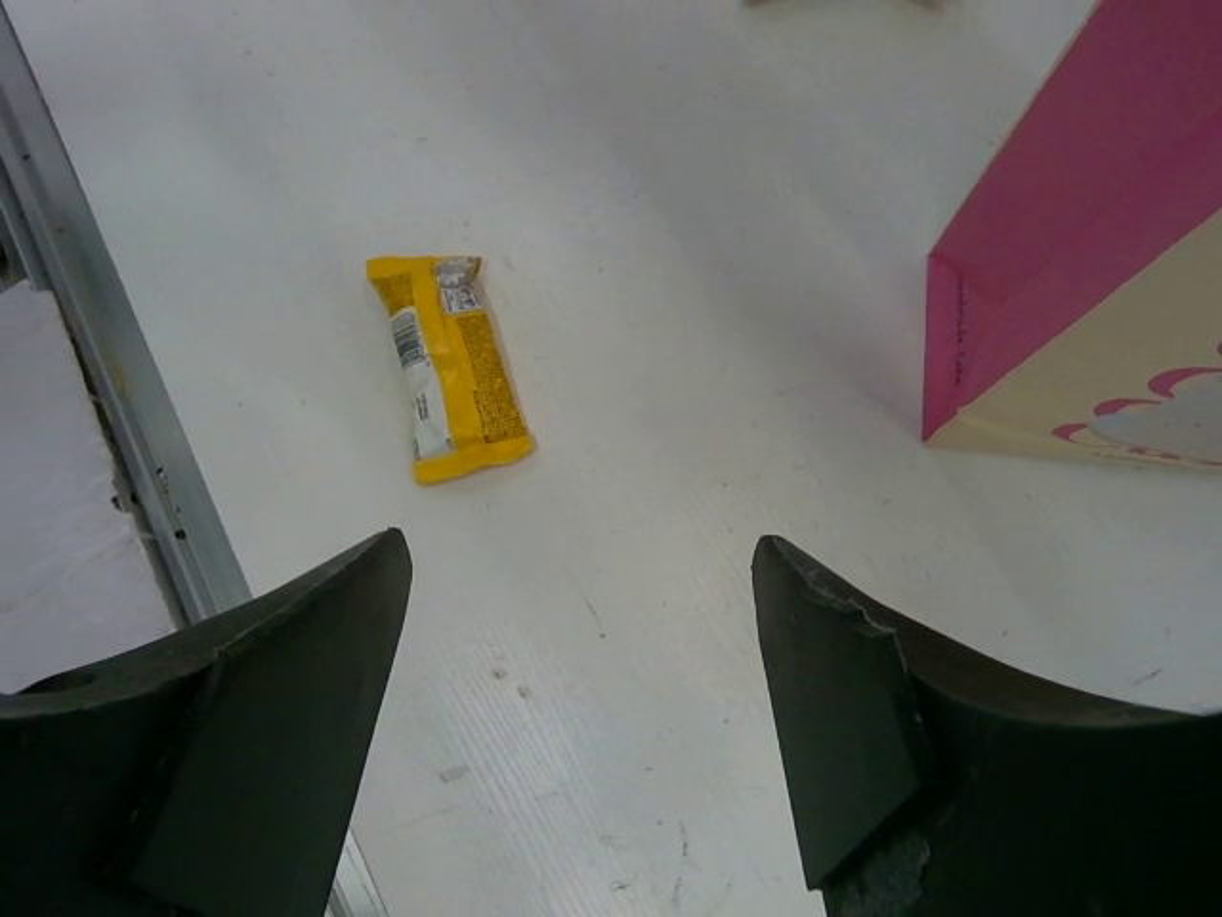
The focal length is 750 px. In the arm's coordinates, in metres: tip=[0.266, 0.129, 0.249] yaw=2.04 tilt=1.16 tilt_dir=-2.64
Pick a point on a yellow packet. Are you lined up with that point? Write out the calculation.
Yellow packet: at (468, 428)
Spot straight below the gripper: (634, 628)
Gap right in the picture ≈ -0.086 m
Gap up in the picture ≈ 0.101 m
Picture right, in the arm's axes = (cos(yaw), sin(yaw)) = (cos(2.04), sin(2.04)) = (-0.452, 0.892)
Picture up, in the arm's axes = (-sin(yaw), cos(yaw)) = (-0.892, -0.452)
Move = gap right · picture right + gap up · picture up = -0.086 · (-0.452, 0.892) + 0.101 · (-0.892, -0.452) = (-0.051, -0.122) m
New position = tip + move = (0.266, 0.129) + (-0.051, -0.122) = (0.215, 0.007) m
Length of the move = √((-0.051)² + (-0.122)²) = 0.132 m
Lined up (within 0.02 m)? 0.132 ≥ 0.02, so no
